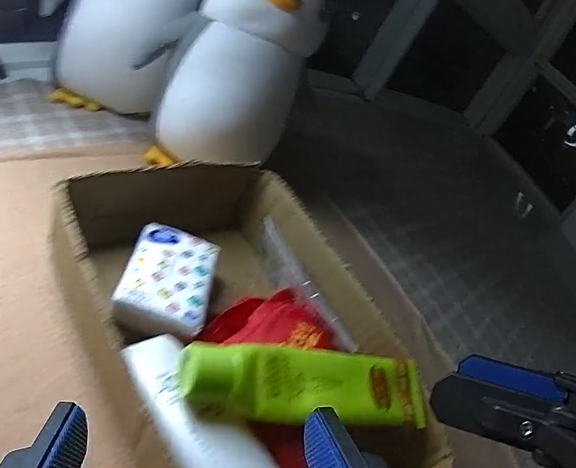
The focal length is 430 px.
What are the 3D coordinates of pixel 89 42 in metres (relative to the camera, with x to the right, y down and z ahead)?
(-0.181, -0.196, 0.363)

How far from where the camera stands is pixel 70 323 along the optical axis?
23.6 centimetres

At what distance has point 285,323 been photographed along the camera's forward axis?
10.25 inches

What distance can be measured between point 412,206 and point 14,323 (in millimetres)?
531

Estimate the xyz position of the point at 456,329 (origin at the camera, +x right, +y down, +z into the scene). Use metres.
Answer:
(0.193, 0.099, 0.454)

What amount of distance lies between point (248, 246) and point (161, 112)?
14.1cm

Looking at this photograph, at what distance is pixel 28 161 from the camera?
0.312 meters

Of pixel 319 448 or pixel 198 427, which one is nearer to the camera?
pixel 319 448

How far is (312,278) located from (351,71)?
68.4 centimetres

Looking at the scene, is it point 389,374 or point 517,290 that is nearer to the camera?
point 389,374

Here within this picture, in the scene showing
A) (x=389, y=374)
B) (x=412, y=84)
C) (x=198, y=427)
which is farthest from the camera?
(x=412, y=84)

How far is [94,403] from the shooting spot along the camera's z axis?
0.688 feet

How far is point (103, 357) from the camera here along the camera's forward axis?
207 millimetres

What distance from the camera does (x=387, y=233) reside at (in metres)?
0.512

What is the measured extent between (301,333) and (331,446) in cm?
16.0

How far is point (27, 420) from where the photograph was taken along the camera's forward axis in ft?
0.596

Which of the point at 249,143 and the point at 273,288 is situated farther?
the point at 249,143

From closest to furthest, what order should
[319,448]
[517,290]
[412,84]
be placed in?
[319,448], [517,290], [412,84]

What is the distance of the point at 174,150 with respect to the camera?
0.371 metres

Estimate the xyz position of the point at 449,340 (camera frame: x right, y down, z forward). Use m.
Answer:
(0.176, 0.106, 0.431)

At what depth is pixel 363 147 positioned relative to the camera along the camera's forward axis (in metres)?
0.675

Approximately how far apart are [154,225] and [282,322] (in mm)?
109

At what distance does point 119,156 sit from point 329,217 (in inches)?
8.79
